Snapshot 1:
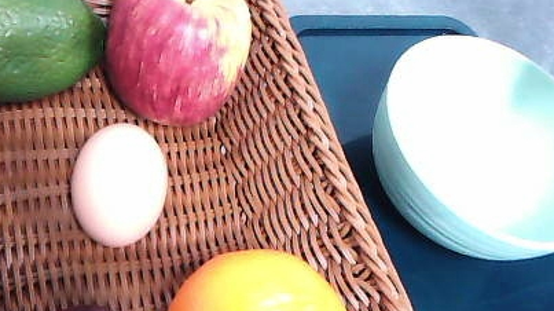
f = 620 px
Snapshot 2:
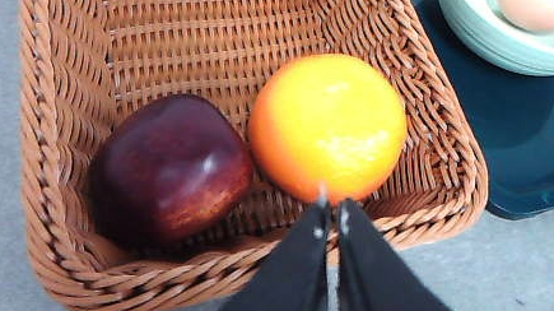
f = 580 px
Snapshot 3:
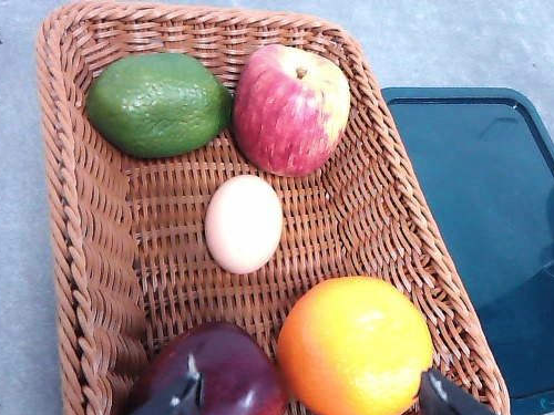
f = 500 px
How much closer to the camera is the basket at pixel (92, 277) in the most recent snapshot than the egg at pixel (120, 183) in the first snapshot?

45 mm

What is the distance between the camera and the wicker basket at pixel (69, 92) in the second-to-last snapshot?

roughly 264 mm

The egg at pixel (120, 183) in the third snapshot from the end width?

roughly 43 mm

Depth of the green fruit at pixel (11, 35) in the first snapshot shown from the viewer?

roughly 279 mm

